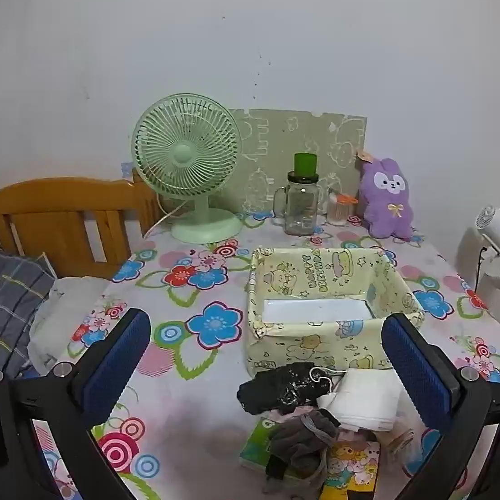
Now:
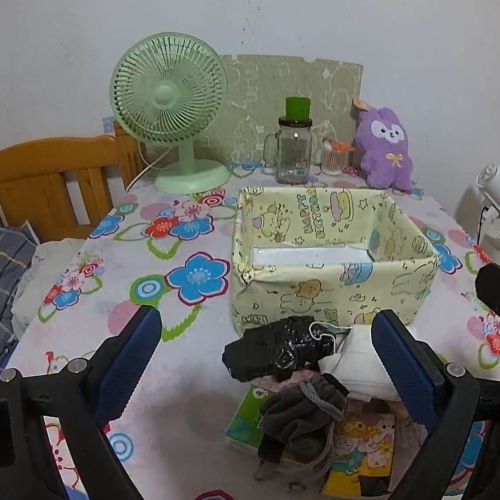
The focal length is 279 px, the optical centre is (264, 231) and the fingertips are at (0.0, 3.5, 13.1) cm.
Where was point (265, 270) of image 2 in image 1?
[274, 327]
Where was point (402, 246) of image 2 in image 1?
[393, 301]
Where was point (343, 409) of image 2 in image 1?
[335, 437]
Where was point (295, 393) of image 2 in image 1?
[297, 423]
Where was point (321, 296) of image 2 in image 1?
[320, 346]
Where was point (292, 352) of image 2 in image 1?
[295, 392]
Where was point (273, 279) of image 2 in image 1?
[281, 334]
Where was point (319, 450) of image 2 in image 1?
[314, 468]
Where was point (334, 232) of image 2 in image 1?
[335, 286]
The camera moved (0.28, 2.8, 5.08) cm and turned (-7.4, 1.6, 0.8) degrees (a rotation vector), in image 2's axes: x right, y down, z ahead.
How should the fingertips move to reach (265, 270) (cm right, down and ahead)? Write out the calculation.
Match in image 1: (274, 327)
Lens distortion: too large to triangulate
Estimated depth ≈ 21.2 cm
Right of the camera = (x - centre x) · depth / focal length = (265 - 264) · 21.2 / 279 = 0.1 cm
Down from the camera = (y - centre y) · depth / focal length = (270 - 231) · 21.2 / 279 = 3.0 cm
From the fingertips = (right, down, depth) - fingertips = (0.1, 3.0, 21.2) - (0.0, 3.5, 13.1) = (0.1, -0.5, 8.1) cm
Is that point where the fingertips would close? no
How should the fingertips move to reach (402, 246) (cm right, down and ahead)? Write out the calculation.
Match in image 1: (393, 301)
Lens distortion: too large to triangulate
Estimated depth ≈ 29.0 cm
Right of the camera ≈ 15.6 cm
Down from the camera ≈ 1.7 cm
From the fingertips = (right, down, depth) - fingertips = (15.6, 1.7, 29.0) - (0.0, 3.5, 13.1) = (15.6, -1.8, 15.9) cm
Is that point where the fingertips would close? no
